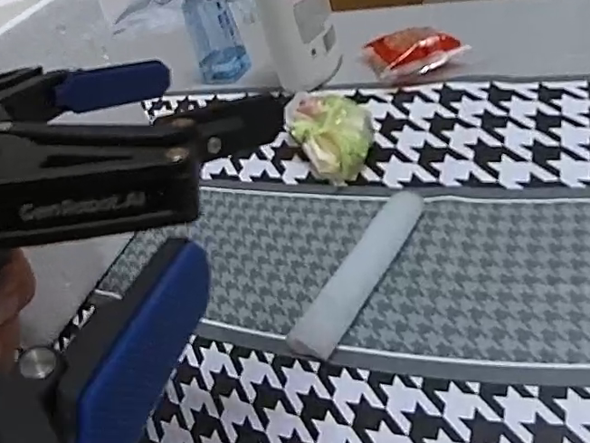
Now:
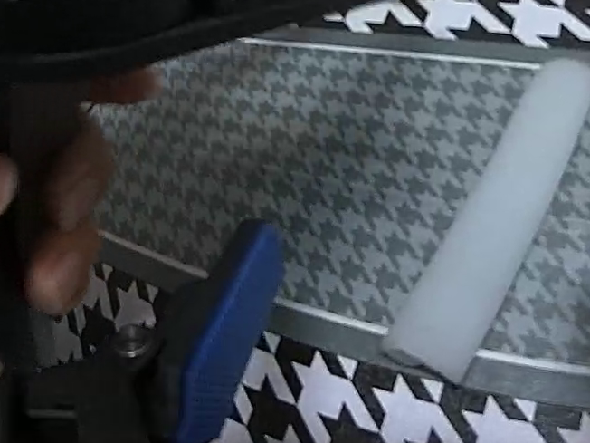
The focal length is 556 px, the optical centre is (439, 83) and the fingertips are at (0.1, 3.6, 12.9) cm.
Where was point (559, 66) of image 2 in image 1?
[399, 198]
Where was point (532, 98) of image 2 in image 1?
[381, 215]
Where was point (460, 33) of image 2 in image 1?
[350, 182]
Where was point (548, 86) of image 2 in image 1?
[391, 208]
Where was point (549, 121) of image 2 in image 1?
[388, 227]
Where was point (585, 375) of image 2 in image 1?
[397, 357]
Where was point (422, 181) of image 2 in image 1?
[318, 263]
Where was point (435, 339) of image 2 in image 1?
[315, 338]
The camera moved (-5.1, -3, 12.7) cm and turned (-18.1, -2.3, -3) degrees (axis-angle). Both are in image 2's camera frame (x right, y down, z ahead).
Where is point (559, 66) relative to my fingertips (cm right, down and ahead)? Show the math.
Match in image 1: (399, 198)
Lens distortion: small
Corrected for the turn = (399, 198) rotated by (18.1, 2.3, 3) degrees = (421, 19)
Shift in x = 421 − 559 = -138 px
Pixels from centre = 421 − 439 = -18 px
Depth = (focal length × move right − pixels from centre × move ahead) ÷ shift = (556 × (-5.1) − (-18) × 12.7) ÷ (-138) = (-2835.6 − (-228.6)) ÷ (-138) = -2607 ÷ (-138) = 18.9 cm
Right of the camera = (x − centre x) × depth ÷ focal length = (559 − 439) × 18.9 ÷ 556 = 4.1 cm
Down from the camera = (y − centre y) × depth ÷ focal length = (66 − 83) × 18.9 ÷ 556 = -0.6 cm
Offset = (right, down, depth) − fingertips = (4.1, -0.6, 18.9) − (0.1, 3.6, 12.9) = (4.0, -4.2, 6.0) cm
If I closed now, would that point be between the fingertips? no
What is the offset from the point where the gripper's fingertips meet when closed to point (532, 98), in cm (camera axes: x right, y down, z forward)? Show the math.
Match in image 1: (381, 215)
Lens distortion: small
Corrected for the turn = (381, 215) rotated by (18.1, 2.3, 3) degrees = (403, 34)
Shift in x = 403 − 532 = -129 px
Pixels from centre = 403 − 439 = -36 px
Depth = (focal length × move right − pixels from centre × move ahead) ÷ shift = (556 × (-5.1) − (-36) × 12.7) ÷ (-129) = (-2835.6 − (-457.2)) ÷ (-129) = -2378.4 ÷ (-129) = 18.4 cm
Right of the camera = (x − centre x) × depth ÷ focal length = (532 − 439) × 18.4 ÷ 556 = 3.1 cm
Down from the camera = (y − centre y) × depth ÷ focal length = (98 − 83) × 18.4 ÷ 556 = 0.5 cm
Offset = (right, down, depth) − fingertips = (3.1, 0.5, 18.4) − (0.1, 3.6, 12.9) = (3.0, -3.1, 5.5) cm
If I closed now, would that point be between the fingertips? no
